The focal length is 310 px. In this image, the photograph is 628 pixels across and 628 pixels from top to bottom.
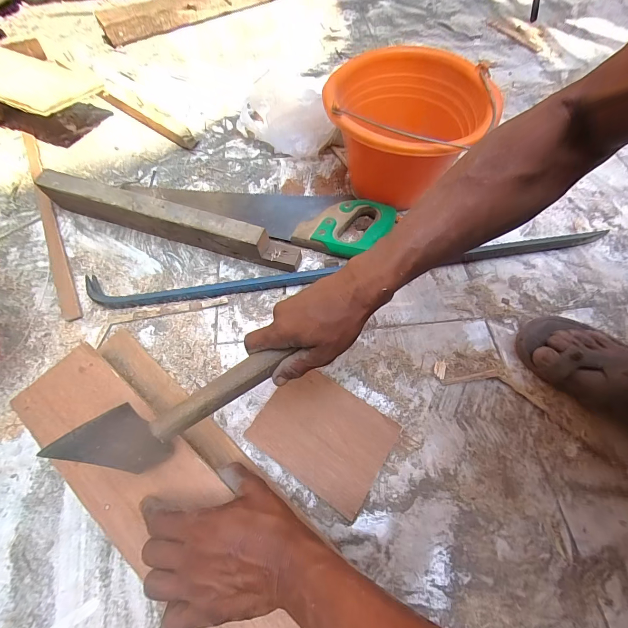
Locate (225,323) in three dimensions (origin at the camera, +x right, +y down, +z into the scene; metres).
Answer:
(-0.132, 0.014, 0.466)

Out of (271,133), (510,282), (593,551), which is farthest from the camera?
(271,133)

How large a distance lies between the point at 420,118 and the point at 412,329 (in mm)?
390

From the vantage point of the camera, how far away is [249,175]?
2.008ft

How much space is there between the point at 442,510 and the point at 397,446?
81mm

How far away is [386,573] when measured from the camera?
331 mm

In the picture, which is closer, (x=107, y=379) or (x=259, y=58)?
(x=107, y=379)

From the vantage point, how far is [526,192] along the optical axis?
10.72 inches

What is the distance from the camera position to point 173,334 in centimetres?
45.6

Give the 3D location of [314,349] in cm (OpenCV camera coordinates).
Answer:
(0.0, 3.4, 29.9)

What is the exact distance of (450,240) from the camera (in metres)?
0.282

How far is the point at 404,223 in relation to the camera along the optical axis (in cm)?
29.5

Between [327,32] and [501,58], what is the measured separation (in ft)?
1.508

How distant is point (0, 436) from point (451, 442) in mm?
562

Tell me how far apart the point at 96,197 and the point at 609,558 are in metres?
0.815

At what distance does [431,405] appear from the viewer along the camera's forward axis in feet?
1.346

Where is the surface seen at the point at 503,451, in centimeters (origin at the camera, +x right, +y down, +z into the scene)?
(23.1, 16.8, 38.3)

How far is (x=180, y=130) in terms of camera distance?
0.628 meters

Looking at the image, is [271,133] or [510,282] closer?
[510,282]

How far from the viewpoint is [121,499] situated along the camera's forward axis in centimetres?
31.0

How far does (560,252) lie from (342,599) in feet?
1.881

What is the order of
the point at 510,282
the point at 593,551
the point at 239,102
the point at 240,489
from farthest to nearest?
the point at 239,102 → the point at 510,282 → the point at 593,551 → the point at 240,489

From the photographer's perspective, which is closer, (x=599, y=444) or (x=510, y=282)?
(x=599, y=444)
